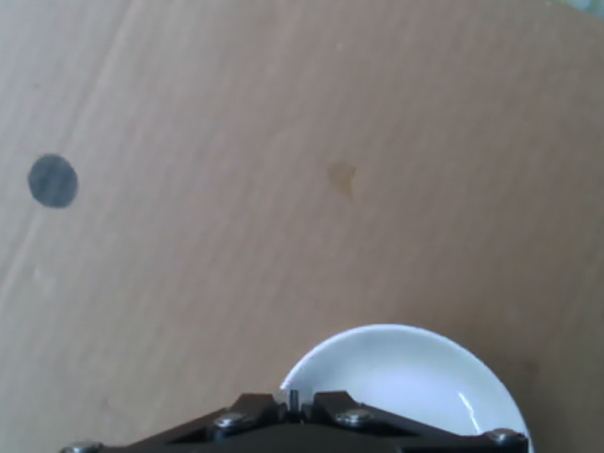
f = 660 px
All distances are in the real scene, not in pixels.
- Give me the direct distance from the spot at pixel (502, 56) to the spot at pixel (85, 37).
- Roughly 0.175 metres.
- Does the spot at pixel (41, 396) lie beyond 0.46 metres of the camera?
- No.
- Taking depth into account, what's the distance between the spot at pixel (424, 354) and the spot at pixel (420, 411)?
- Roughly 0.022 metres.
